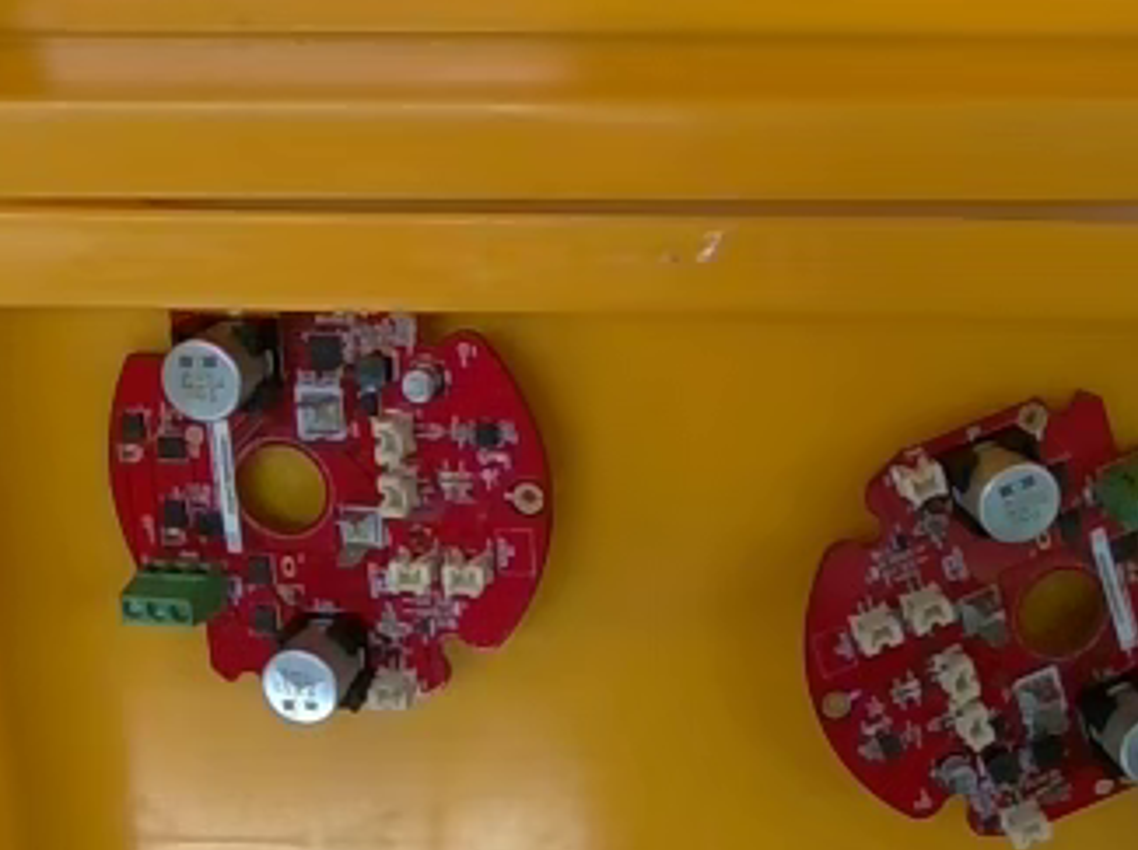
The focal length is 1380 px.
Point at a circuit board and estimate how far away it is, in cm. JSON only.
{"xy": [926, 662], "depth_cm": 27.6}
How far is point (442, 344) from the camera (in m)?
0.26
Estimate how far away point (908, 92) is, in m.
0.20
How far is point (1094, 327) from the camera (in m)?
0.27
